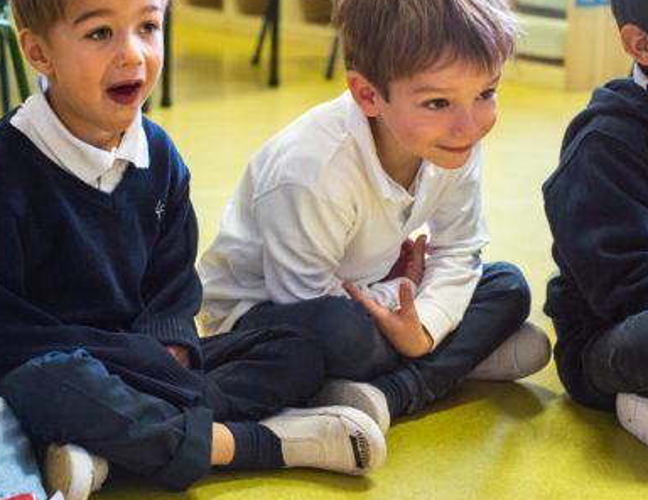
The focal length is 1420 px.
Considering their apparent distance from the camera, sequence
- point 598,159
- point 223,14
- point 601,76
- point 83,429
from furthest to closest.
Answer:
point 223,14, point 601,76, point 598,159, point 83,429

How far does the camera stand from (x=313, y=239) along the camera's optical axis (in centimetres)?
184

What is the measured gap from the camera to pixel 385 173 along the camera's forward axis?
1.87m

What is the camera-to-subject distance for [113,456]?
1569 mm

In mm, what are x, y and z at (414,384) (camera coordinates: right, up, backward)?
(120, -178, -1884)

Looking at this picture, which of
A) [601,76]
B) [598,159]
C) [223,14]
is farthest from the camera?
[223,14]

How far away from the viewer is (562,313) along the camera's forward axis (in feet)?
6.47

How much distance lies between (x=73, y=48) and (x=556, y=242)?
70 centimetres

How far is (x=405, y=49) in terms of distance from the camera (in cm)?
175

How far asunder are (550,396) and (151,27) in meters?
0.78

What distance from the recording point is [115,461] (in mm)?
1588

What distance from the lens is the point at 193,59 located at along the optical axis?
513 cm

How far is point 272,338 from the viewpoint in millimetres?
1811

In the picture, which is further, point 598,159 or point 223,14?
point 223,14

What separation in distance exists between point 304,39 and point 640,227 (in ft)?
13.0

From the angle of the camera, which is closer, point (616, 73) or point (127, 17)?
point (127, 17)

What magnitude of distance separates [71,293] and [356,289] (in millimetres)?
416

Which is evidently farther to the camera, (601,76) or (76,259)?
(601,76)

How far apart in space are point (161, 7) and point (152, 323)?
1.24ft

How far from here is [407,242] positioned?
79.0 inches

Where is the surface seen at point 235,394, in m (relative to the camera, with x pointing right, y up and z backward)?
(-0.11, -0.18, -1.76)

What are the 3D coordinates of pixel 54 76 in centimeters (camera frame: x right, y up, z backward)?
(-31, 20, -164)

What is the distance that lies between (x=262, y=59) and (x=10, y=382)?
373 cm
